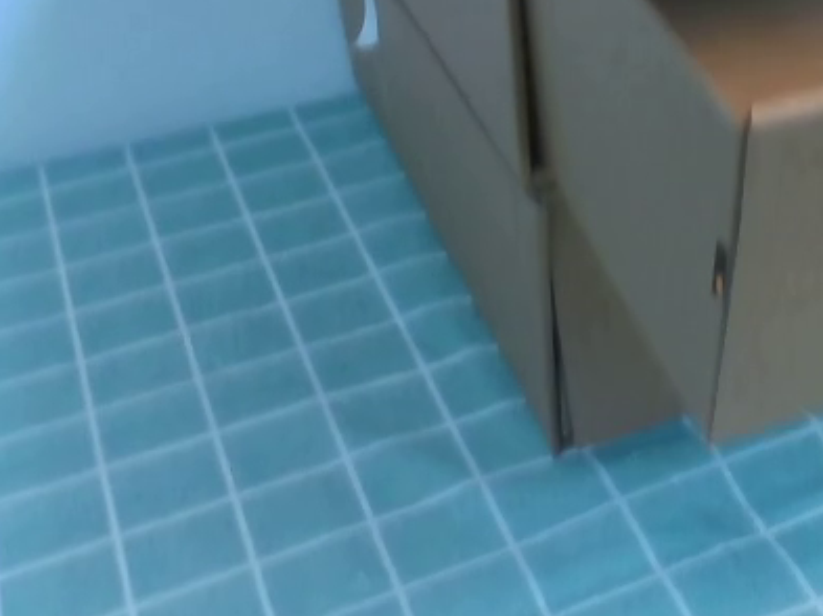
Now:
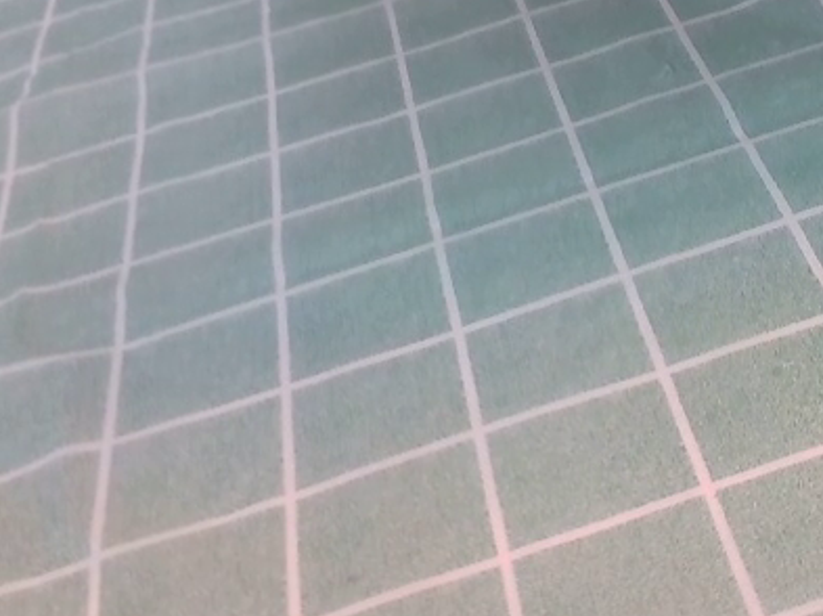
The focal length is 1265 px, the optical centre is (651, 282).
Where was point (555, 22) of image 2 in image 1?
[262, 504]
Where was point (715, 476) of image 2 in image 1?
out of view
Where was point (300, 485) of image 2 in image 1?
out of view
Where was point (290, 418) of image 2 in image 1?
out of view
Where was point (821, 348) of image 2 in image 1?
out of view
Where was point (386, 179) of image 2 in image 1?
out of view
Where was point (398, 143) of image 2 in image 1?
out of view
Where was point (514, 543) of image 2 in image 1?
out of view
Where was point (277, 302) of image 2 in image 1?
out of view
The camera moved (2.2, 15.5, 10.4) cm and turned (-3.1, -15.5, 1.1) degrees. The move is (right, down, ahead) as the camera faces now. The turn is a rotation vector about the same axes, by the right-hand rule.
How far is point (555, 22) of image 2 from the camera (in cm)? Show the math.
In image 1: (262, 504)
Lens distortion: small
With the camera's turn undone = (262, 504) rotated by (3.1, 15.5, -1.1) degrees = (621, 429)
Disparity in y = 429 - 22 = 407 px
Pixels from centre = 429 - 282 = 147 px
Depth = (focal length · move down - pixels from centre · move ahead) / disparity = (1265 · 15.5 - 147 · 10.4) / 407 = (19607.5 - 1528.8) / 407 = 18078.7 / 407 = 44.4 cm
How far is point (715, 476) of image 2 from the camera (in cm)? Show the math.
In image 1: out of view, so can't triangulate
Estimated depth ≈ 28.3 cm
